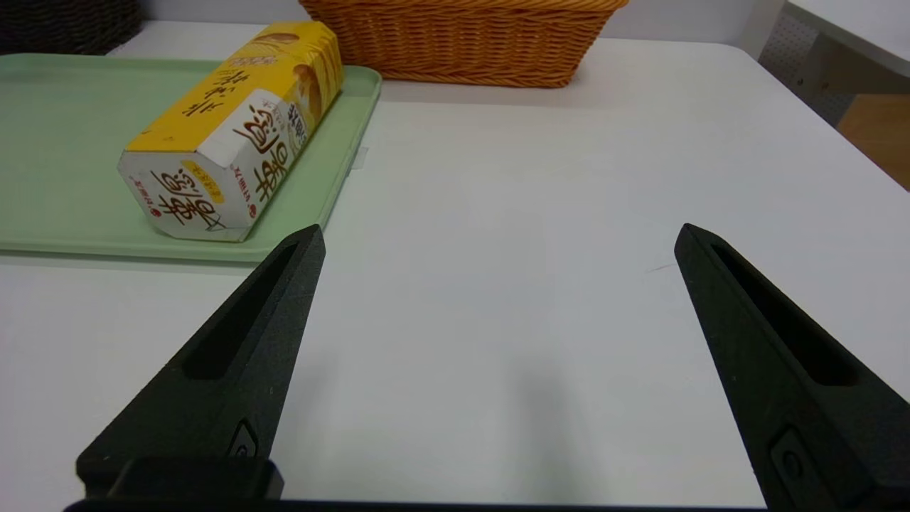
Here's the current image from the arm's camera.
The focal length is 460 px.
Checking: how far is the yellow carton @ (x=234, y=128) from the orange basket @ (x=461, y=39) in cm? Reply in plain English. Roughly 23.4cm.
how wide would u say the yellow carton @ (x=234, y=128) is
[cm] Reply in plain English. It measures about 7.5cm.
